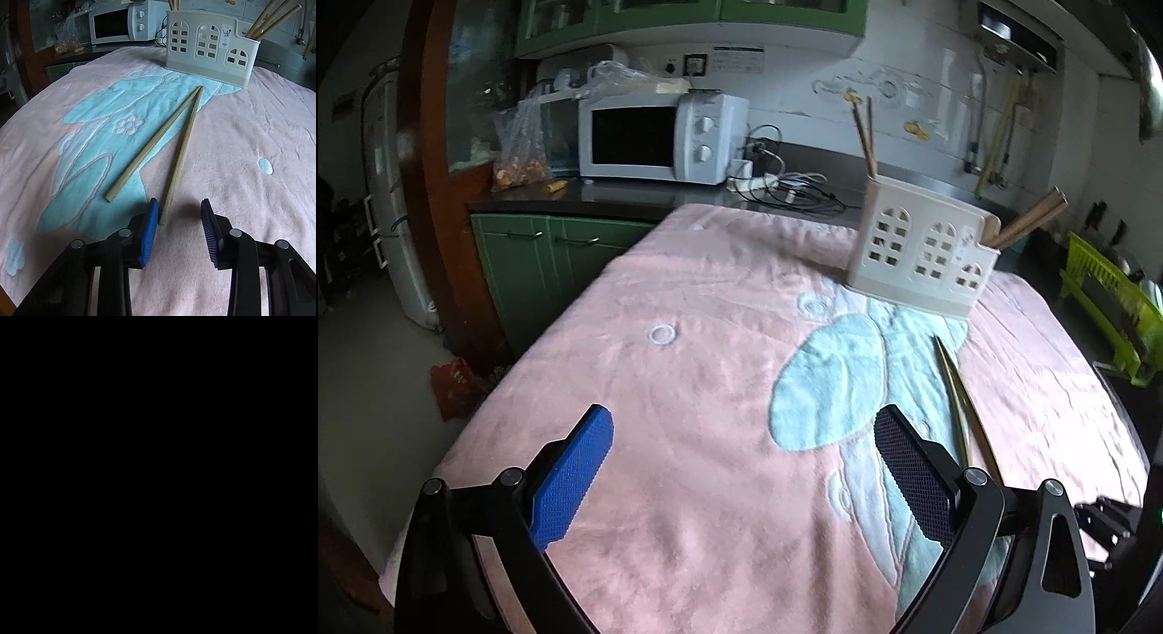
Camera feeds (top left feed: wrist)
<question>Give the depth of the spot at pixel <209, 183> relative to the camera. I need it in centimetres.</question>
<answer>That's 14 centimetres.</answer>
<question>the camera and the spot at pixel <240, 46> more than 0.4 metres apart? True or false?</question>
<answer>False.</answer>
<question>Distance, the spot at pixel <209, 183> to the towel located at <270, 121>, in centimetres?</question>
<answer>16 centimetres</answer>
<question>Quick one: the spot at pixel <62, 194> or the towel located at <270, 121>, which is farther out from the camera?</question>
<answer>I'd go with the towel located at <270, 121>.</answer>
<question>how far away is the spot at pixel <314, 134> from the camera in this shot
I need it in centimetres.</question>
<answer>The camera is 18 centimetres from the spot at pixel <314, 134>.</answer>
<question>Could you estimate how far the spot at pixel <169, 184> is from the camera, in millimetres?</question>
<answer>Its depth is about 141 millimetres.</answer>
